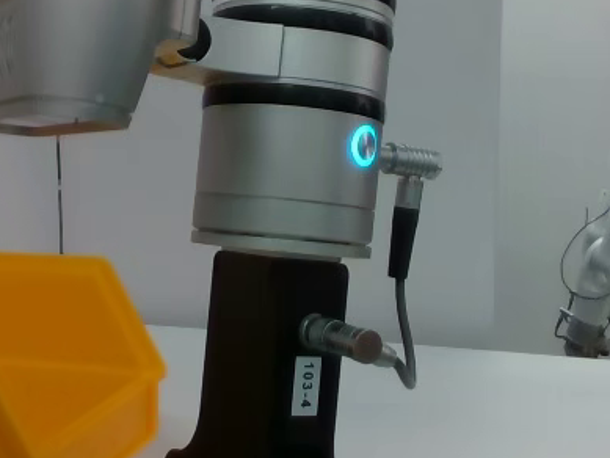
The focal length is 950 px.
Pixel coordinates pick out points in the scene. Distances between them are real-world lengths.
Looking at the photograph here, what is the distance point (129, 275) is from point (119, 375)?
0.385m

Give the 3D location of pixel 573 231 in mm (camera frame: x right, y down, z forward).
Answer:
(731, 6, 2694)

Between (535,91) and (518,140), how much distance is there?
13.6 centimetres

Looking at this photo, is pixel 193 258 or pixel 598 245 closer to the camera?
pixel 193 258

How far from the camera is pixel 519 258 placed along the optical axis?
2721 mm

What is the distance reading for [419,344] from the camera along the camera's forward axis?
2.732 feet

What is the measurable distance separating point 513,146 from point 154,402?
88.75 inches

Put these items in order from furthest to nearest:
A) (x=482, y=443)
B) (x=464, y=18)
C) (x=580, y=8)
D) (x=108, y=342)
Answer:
1. (x=580, y=8)
2. (x=464, y=18)
3. (x=482, y=443)
4. (x=108, y=342)

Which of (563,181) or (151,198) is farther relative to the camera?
(563,181)

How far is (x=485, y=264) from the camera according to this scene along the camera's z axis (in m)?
0.813

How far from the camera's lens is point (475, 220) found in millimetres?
813

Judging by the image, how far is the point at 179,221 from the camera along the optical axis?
873 millimetres

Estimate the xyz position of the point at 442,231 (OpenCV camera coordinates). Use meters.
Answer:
(0.116, 0.002, 0.820)

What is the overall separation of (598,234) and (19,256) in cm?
161.3

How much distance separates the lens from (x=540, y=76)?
102.27 inches

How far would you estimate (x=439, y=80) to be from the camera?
807mm

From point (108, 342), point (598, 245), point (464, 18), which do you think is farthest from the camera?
point (598, 245)

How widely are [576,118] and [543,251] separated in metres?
0.374

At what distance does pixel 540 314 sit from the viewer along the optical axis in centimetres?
273.2

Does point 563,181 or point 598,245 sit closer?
point 598,245

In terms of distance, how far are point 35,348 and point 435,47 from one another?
437mm

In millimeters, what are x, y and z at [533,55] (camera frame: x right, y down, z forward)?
(603, -460, 2589)

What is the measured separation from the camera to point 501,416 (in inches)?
25.32
